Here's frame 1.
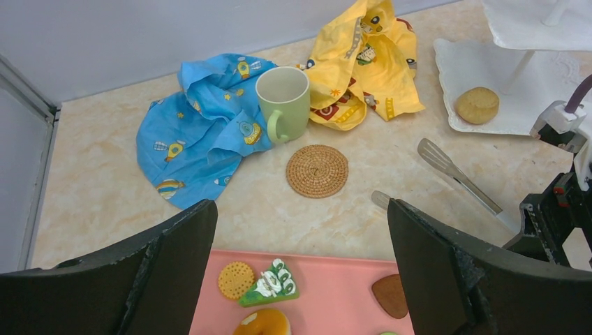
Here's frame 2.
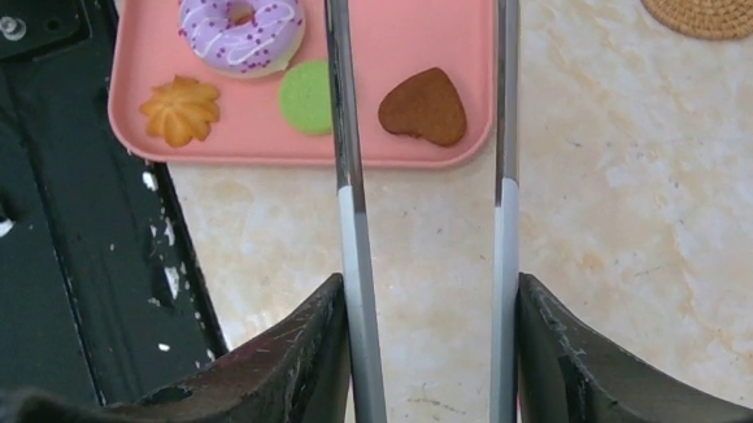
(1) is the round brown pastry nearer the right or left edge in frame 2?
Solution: Left
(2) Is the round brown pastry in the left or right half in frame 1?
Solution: Right
